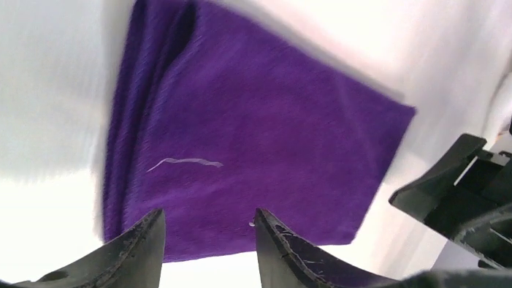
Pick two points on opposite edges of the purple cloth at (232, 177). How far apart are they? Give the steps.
Real size ≈ 15.4 cm
Edge pixels: (204, 256), (281, 39)
Size in the image = √((281 − 204)² + (256 − 39)²) = 230 px
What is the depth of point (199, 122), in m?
0.180
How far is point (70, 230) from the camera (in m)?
0.161
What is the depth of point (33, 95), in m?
0.128
